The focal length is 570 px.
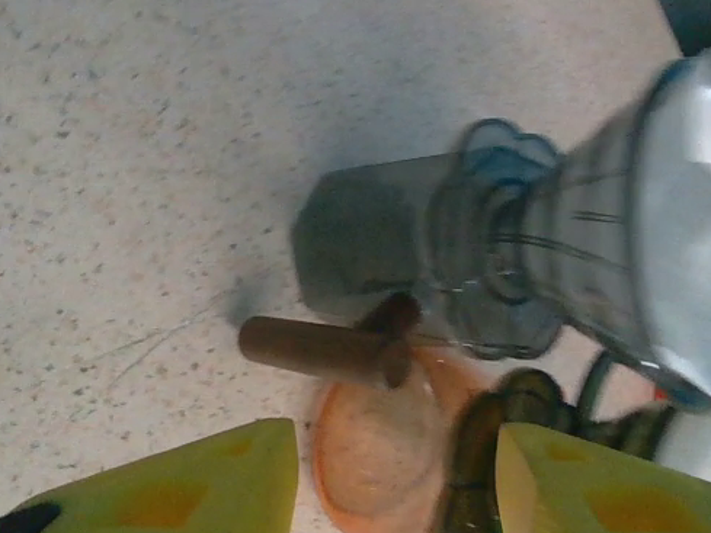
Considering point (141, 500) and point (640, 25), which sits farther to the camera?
point (640, 25)

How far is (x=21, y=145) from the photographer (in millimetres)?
203

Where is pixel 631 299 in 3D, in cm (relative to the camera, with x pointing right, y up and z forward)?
(6.7, -0.8, 13.4)

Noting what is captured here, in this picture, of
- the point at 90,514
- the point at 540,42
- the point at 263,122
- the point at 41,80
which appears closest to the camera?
the point at 90,514

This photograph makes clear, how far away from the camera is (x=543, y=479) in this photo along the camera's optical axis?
0.07 meters

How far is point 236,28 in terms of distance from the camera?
0.25m

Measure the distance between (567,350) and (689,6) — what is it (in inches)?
14.54

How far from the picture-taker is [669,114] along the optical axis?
13.1 cm

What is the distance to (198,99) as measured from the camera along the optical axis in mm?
243

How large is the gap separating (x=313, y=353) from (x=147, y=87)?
0.413 ft

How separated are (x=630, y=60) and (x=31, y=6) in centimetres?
47.2

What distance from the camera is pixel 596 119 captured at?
0.45 meters

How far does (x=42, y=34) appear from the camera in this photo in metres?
0.21

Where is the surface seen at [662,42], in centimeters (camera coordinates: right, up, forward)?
(30.3, 22.1, 52.9)

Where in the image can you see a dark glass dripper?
[534,246]

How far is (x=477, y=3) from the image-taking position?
14.00 inches

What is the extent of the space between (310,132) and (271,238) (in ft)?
0.19

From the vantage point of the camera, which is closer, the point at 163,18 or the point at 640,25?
the point at 163,18
